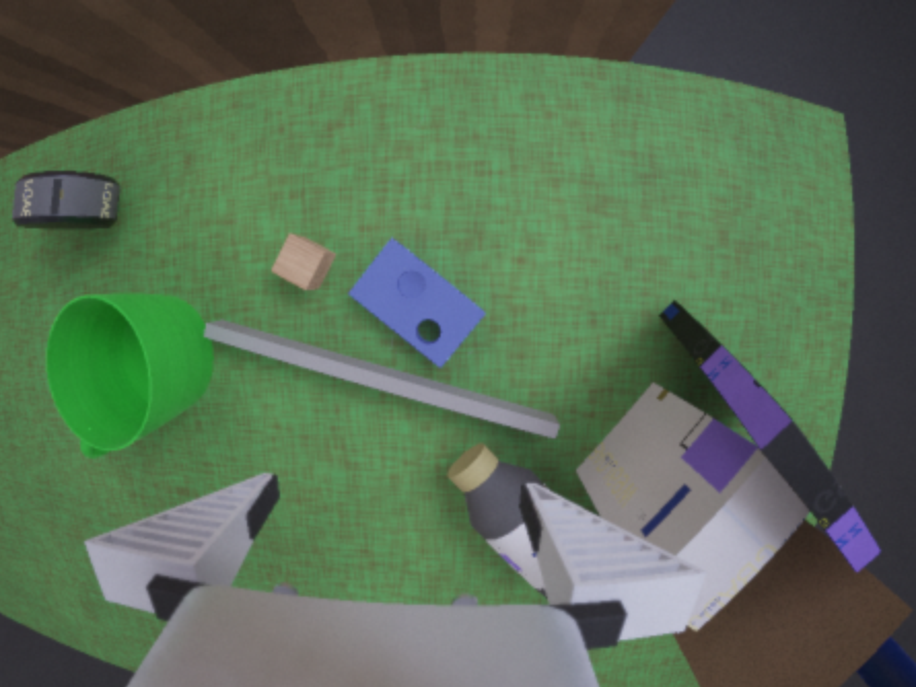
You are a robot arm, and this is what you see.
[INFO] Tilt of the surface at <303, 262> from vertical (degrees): 89
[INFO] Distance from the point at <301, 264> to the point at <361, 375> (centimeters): 7.7
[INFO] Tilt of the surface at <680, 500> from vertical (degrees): 0
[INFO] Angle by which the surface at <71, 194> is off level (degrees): 53
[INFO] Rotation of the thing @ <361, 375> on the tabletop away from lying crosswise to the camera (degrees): 16
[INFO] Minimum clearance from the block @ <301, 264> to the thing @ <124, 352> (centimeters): 7.2
